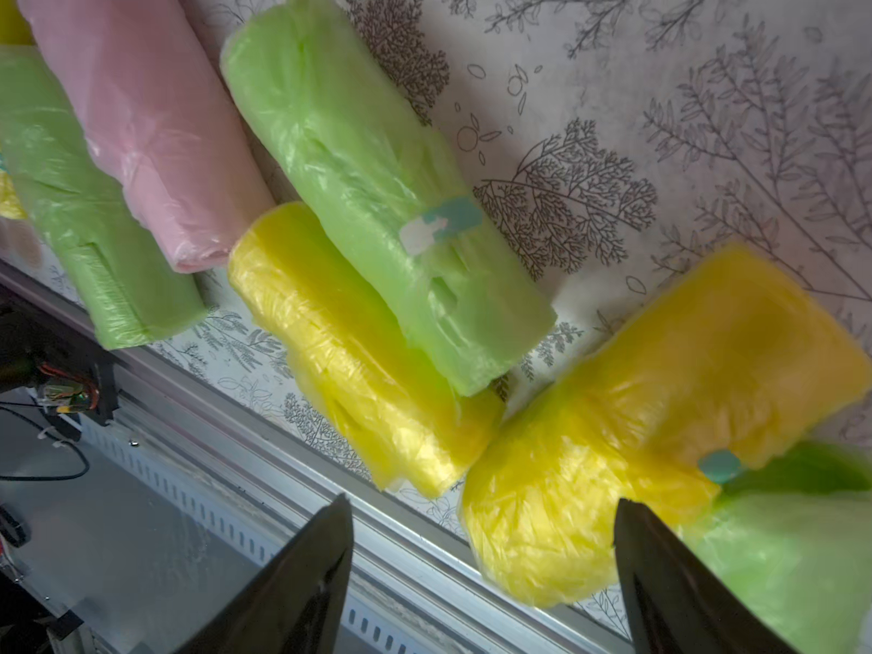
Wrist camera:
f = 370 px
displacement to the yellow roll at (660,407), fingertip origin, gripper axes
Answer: That's 2.1 inches right, 0.6 inches up and 1.1 inches forward.
